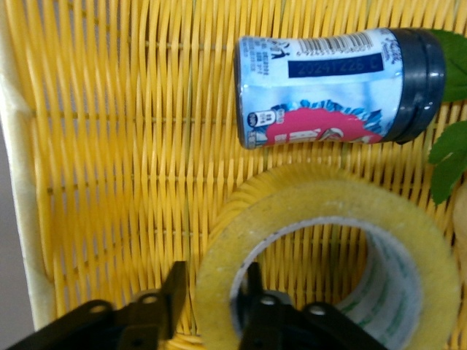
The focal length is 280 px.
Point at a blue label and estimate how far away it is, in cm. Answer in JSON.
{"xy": [370, 63], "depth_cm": 10.5}
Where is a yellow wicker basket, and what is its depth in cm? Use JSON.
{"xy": [128, 160], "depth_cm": 15.7}
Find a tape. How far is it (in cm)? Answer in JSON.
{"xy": [404, 300], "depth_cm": 13.4}
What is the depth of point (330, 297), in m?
0.176
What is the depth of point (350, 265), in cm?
16.9
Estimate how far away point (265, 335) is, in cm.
8.9
